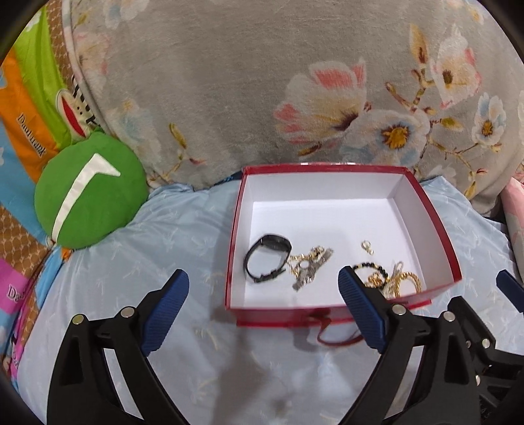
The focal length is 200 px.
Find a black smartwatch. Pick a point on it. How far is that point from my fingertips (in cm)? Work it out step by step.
Where the fingertips would meet: at (261, 264), depth ≈ 13.1 cm
Black smartwatch: at (273, 242), depth ≈ 30.9 cm
Forward = object depth - fingertip depth = 30.9 - 13.1 = 17.8 cm
Right of the fingertips ≈ 1.9 cm
Down from the fingertips ≈ 1.3 cm
Distance = sqrt(forward^2 + right^2 + down^2) = sqrt(17.8^2 + 1.9^2 + 1.3^2) = 17.9 cm
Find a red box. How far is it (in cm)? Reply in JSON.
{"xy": [335, 207], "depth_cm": 38.4}
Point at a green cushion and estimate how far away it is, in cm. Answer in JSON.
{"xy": [106, 199], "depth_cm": 40.2}
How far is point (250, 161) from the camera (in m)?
0.46
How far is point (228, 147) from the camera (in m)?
0.42
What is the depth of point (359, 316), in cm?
8.1
